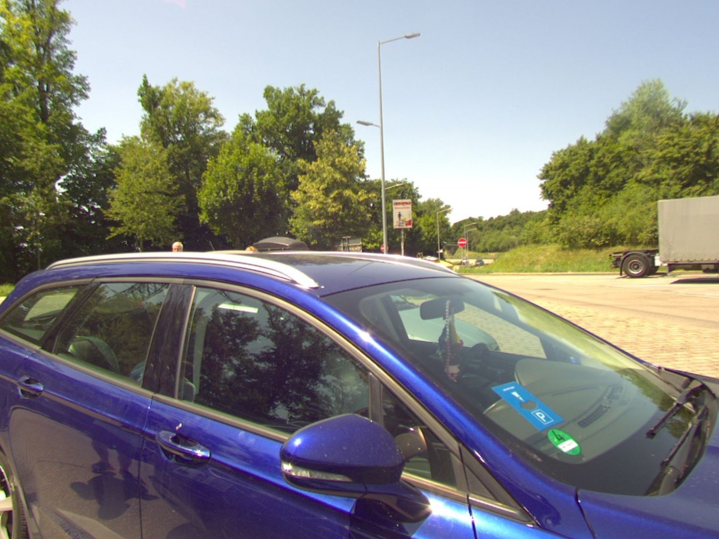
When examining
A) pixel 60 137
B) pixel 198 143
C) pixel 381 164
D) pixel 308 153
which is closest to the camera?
pixel 381 164

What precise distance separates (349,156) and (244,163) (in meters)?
12.7

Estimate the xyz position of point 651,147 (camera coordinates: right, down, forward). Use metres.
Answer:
(23.69, -9.77, 45.96)

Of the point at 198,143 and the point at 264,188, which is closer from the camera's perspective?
the point at 264,188

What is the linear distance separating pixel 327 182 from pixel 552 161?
108 feet

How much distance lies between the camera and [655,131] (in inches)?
1785

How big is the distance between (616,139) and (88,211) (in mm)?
46443

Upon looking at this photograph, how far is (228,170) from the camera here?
34.5 m

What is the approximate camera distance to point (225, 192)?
112 feet

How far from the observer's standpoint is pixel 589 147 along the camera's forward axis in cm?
4881

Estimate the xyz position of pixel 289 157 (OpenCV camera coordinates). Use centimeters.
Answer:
(-994, -1525, 7302)

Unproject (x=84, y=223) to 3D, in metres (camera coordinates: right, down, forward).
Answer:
(-20.15, -3.24, 36.82)

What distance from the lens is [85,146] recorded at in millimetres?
40909

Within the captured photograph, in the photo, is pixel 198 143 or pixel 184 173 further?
pixel 198 143

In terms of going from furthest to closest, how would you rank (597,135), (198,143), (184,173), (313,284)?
(597,135), (198,143), (184,173), (313,284)

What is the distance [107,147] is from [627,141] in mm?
44255

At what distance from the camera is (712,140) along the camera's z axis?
36.6m

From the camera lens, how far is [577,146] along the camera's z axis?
164 feet

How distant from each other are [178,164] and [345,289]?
45856 mm

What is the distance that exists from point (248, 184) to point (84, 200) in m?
12.4

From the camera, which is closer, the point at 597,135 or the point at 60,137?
the point at 60,137

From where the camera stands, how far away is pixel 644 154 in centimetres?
4160

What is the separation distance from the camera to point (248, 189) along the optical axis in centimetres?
3410
